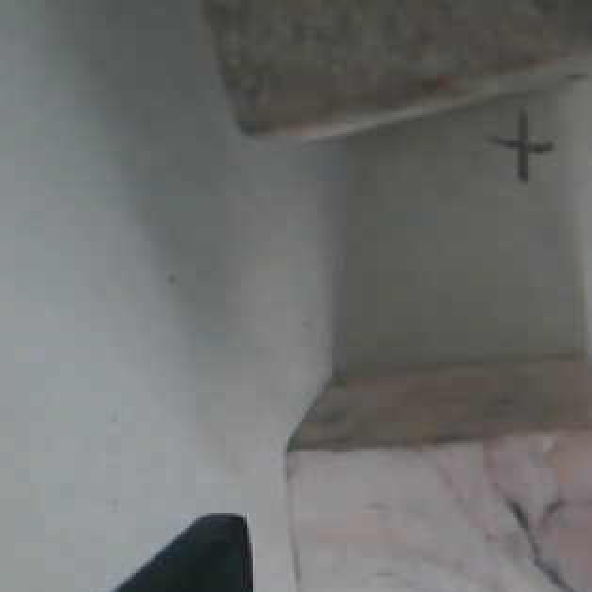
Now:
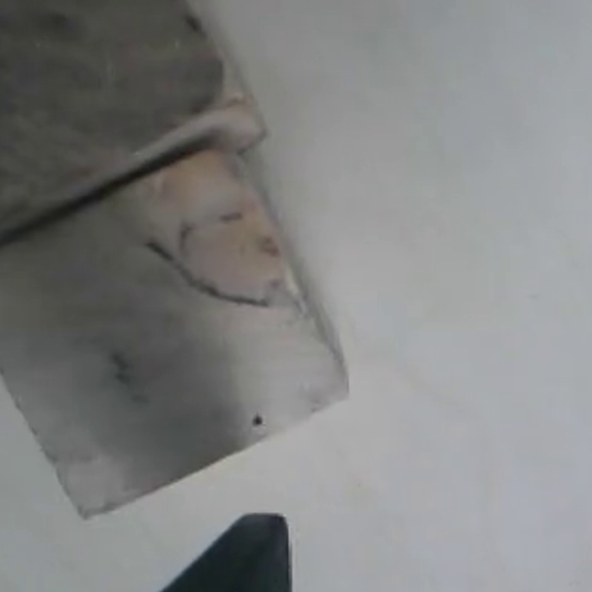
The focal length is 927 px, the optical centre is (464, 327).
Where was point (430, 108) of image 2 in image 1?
out of view
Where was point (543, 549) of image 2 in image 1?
out of view
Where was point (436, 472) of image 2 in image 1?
out of view
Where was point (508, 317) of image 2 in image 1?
out of view
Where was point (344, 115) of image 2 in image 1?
out of view
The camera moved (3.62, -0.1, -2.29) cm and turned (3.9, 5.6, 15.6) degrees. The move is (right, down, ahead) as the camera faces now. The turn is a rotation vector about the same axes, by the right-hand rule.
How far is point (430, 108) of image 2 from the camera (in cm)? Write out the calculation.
Match in image 1: out of view, so can't triangulate
Depth ≈ 16.2 cm
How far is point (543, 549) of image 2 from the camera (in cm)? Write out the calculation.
Match in image 1: out of view, so can't triangulate
Depth ≈ 17.1 cm
